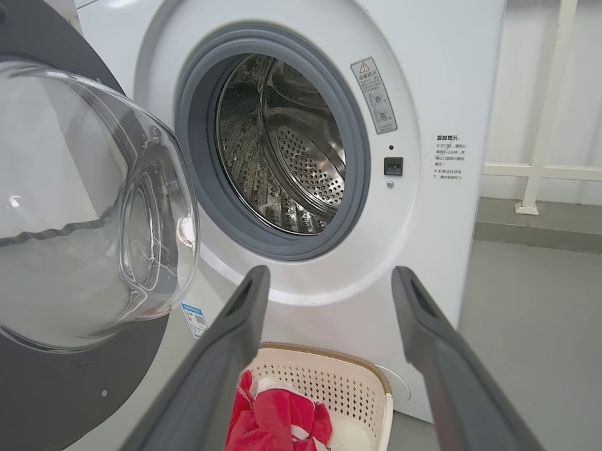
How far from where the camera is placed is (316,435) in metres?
0.49

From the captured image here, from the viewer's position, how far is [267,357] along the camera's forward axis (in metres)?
0.57

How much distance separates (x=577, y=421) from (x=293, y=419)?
20.26 inches

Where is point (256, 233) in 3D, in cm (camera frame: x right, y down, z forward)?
(-8.2, 1.7, 57.2)

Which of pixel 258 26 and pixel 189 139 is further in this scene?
pixel 189 139

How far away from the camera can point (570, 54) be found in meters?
0.99

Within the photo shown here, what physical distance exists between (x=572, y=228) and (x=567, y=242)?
5.1 centimetres

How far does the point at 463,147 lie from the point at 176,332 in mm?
815

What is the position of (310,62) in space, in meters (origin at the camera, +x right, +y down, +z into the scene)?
(0.011, -0.192, 0.376)

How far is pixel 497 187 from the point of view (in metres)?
1.23

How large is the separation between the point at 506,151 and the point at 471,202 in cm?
109.9

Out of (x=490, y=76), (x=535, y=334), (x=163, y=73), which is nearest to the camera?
(x=490, y=76)

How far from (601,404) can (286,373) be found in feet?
1.98

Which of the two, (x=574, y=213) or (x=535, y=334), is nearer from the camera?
(x=535, y=334)

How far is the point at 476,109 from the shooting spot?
0.29 m

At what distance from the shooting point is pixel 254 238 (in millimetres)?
558

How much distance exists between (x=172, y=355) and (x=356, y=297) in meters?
0.54

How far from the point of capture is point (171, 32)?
455 millimetres

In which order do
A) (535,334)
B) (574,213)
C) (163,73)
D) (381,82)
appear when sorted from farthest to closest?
(574,213) → (535,334) → (163,73) → (381,82)

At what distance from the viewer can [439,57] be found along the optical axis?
29.4 cm

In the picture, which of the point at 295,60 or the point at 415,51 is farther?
the point at 295,60

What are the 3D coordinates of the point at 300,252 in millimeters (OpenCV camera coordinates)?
(-2, 45, 500)

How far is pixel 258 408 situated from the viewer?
1.501ft
